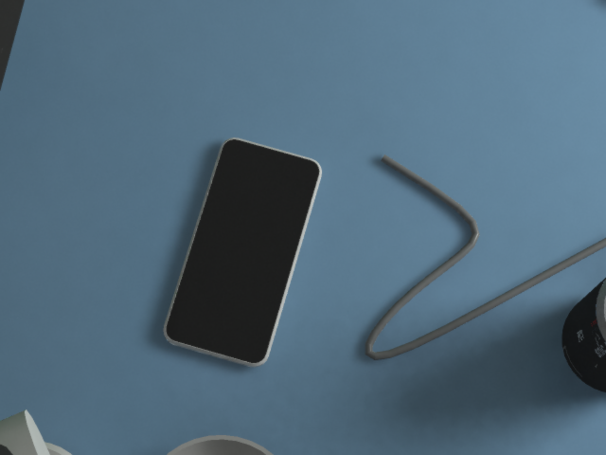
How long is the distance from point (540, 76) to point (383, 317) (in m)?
0.223

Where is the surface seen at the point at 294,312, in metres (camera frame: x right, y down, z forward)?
(-0.006, 0.061, 0.974)

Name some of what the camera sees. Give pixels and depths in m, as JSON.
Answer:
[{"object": "phone", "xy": [242, 252], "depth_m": 0.975}]

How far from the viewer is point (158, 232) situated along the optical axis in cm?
98.6

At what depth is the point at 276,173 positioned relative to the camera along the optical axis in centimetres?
99.2

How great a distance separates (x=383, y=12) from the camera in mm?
1037

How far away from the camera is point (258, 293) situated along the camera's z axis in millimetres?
968

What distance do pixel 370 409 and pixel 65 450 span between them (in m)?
0.213

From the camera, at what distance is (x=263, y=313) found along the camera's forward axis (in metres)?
0.964

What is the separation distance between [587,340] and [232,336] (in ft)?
0.805

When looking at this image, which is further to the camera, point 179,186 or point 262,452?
point 179,186

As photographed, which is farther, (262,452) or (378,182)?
(378,182)

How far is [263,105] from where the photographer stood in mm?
1014

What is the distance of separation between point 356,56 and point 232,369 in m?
0.255

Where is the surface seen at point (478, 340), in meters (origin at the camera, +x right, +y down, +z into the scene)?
(0.126, 0.081, 0.973)

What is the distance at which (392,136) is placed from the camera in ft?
3.318

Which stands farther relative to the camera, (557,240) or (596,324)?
(557,240)

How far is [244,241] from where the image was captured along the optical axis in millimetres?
978
